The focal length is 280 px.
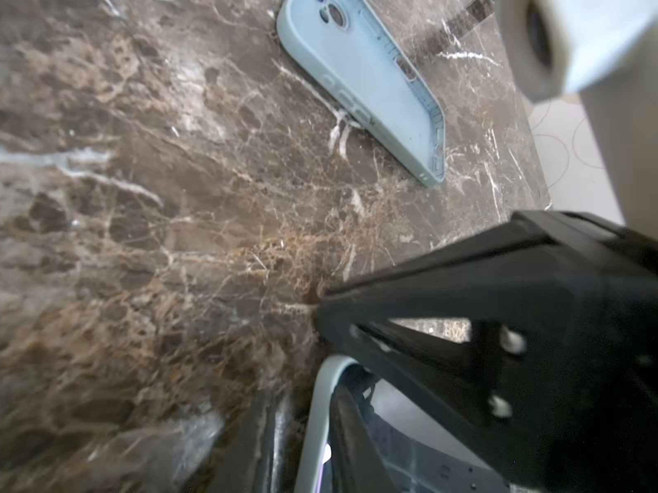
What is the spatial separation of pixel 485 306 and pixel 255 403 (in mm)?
71

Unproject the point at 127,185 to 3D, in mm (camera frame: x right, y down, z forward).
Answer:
(-63, -18, 80)

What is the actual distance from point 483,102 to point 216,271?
0.393 m

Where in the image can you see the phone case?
(320, 410)

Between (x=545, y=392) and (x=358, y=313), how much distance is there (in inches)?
2.09

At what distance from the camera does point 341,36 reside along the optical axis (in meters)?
0.170

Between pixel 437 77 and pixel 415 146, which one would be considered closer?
pixel 415 146

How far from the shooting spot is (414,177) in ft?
0.679

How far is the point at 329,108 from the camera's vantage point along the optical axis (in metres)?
0.155

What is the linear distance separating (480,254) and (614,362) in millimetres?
40

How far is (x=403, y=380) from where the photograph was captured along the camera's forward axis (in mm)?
103

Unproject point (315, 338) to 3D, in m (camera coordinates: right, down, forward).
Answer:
(-0.006, 0.037, 0.119)

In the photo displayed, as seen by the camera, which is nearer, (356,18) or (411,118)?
(356,18)

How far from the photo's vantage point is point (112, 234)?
7.5cm

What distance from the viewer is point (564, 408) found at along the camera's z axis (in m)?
0.078

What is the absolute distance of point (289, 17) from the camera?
0.133m

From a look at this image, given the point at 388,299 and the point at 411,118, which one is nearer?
the point at 388,299

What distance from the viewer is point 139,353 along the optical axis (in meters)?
0.074
